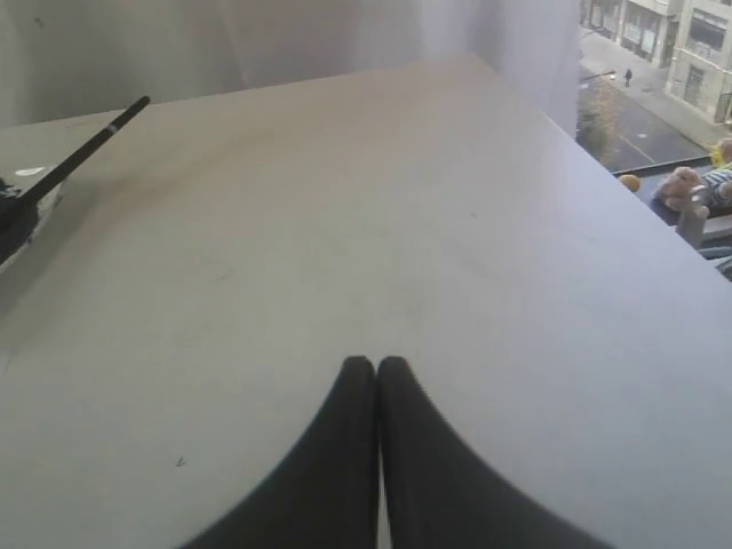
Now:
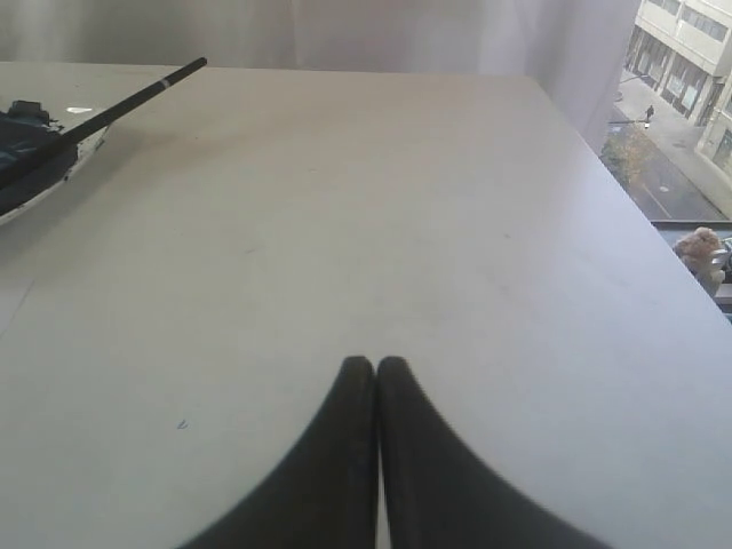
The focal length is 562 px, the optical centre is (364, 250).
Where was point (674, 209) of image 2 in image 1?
[655, 153]
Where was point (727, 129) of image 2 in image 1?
[692, 65]
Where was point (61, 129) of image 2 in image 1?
[18, 193]
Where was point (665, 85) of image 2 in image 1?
[622, 34]
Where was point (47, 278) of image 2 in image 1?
[22, 341]
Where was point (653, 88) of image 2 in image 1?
[611, 39]
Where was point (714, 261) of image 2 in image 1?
[694, 198]
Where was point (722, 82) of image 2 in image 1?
[676, 20]
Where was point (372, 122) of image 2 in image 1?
[323, 128]
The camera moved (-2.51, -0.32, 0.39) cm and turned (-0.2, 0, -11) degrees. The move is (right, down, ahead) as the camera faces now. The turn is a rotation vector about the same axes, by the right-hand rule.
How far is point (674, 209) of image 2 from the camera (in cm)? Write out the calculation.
Match in image 1: (655, 153)
Lens distortion: small
With the camera's turn undone = (655, 153) rotated by (0.2, 0, 11) degrees = (668, 208)
Parallax in x = 668 - 674 = -6 px, too small to triangulate
Depth ≈ 213.5 cm
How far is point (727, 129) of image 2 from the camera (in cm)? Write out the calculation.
Match in image 1: (692, 65)
Lens distortion: small
With the camera's turn undone = (692, 65) rotated by (0.2, 0, 11) degrees = (722, 129)
Parallax in x = 722 - 727 = -5 px, too small to triangulate
Depth ≈ 253.5 cm
